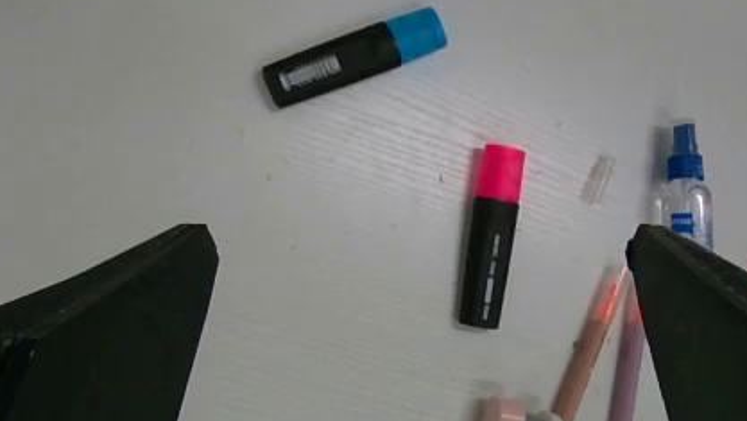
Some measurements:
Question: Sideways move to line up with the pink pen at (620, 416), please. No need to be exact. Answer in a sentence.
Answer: Measured sideways from the fingers, the position of the pink pen at (620, 416) is 11 cm to the right.

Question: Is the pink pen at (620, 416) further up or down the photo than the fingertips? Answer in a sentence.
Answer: The pink pen at (620, 416) is further down in the photo.

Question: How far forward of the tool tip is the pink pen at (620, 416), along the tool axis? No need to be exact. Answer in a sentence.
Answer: Along the gripper's pointing direction, the pink pen at (620, 416) lies ahead of the fingertips by 7 cm.

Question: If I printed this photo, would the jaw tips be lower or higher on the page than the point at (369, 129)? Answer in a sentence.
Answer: In the photo, the jaw tips appear lower than the point at (369, 129).

